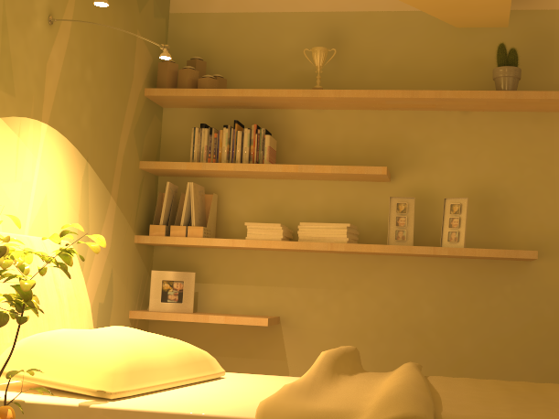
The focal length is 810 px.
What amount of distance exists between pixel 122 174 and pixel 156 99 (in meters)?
0.56

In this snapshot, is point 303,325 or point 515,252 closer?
point 515,252

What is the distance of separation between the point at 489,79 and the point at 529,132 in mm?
360

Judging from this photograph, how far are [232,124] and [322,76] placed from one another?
0.58 meters

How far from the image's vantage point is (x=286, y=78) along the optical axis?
15.1 feet

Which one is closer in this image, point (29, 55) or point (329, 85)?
point (29, 55)

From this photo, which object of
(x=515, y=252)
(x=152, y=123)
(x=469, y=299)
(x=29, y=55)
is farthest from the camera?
(x=152, y=123)

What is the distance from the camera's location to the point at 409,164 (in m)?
4.41

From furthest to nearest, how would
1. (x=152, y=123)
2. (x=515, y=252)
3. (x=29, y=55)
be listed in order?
(x=152, y=123) → (x=515, y=252) → (x=29, y=55)

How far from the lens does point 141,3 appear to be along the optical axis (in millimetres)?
4347

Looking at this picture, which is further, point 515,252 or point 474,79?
point 474,79

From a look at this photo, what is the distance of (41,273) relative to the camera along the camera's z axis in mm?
2412

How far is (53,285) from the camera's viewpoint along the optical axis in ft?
10.5

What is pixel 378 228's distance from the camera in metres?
4.40

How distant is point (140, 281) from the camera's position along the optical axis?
176 inches

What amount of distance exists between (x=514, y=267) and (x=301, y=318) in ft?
3.85

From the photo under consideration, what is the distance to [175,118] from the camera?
185 inches

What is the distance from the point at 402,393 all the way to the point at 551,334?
90.3 inches

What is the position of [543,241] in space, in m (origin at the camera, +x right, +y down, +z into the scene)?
(1.39, 0.17, 4.22)

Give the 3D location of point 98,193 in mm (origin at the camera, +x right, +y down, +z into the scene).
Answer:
(-861, -77, 3899)

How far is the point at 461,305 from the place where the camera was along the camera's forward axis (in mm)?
4273

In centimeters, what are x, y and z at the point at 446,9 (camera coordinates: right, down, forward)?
(83, -100, 401)

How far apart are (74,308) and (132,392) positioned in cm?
90
